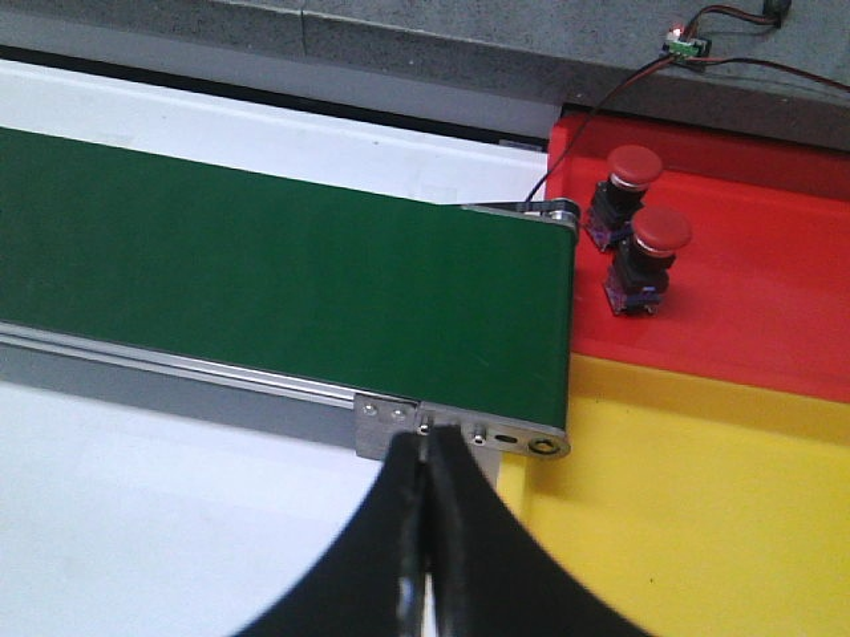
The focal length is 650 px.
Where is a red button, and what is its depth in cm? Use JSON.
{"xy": [635, 165], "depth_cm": 45.7}
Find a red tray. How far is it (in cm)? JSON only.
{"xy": [753, 312], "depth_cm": 47.9}
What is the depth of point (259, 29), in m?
0.535
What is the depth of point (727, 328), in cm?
46.9
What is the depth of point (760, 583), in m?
0.359
